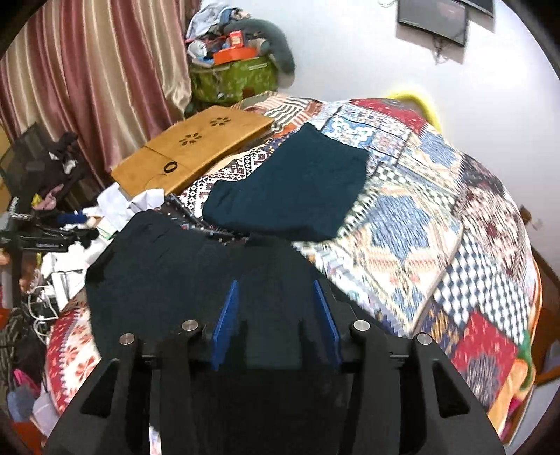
Let me know the depth of the spot at pixel (306, 344).
170 millimetres

what is distance between the black folded fabric pants near (182, 266) and the folded dark teal cloth garment near (294, 192)
223 millimetres

Is the folded dark teal cloth garment near (294, 192) out past 730 millimetres from the camera? Reply YES or NO.
NO

For the spot at pixel (226, 128) and the black folded fabric pants near (182, 266), whose distance to the camera is larger?
the spot at pixel (226, 128)

At what distance from the camera does the spot at pixel (286, 135) appear?
562 millimetres

Camera-to-spot at pixel (391, 294) range?
225 millimetres

